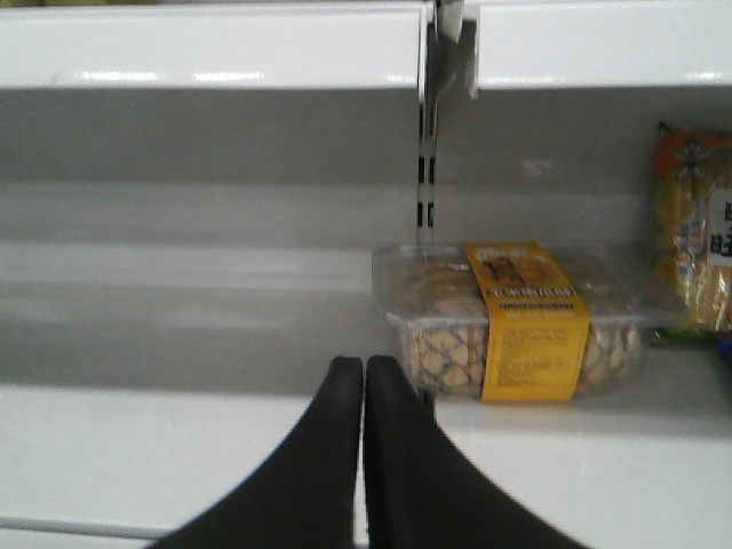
I'd like the distance from the camera to the surface at (2, 26). Roughly is fine.
24 cm
How far into the scene is the surface at (100, 501), counting from the camera? Roughly is fine.
38 cm
How big is the depth gap between the surface at (532, 277) and the surface at (81, 58)? Roughly is fine.
23 cm
How much is the distance from the surface at (2, 26) to the surface at (241, 353)? Roughly is fine.
36 cm
What's the camera depth reading for the surface at (464, 57)? Roughly is fine.
22 cm
Find the depth of the surface at (241, 353). Roughly is fine.
55 cm
Need depth of the surface at (370, 114) from the camera. Roughly is fine.
58 cm
Kindly provide the distance between the surface at (81, 58) and the surface at (370, 114). Roughly is fine.
37 cm
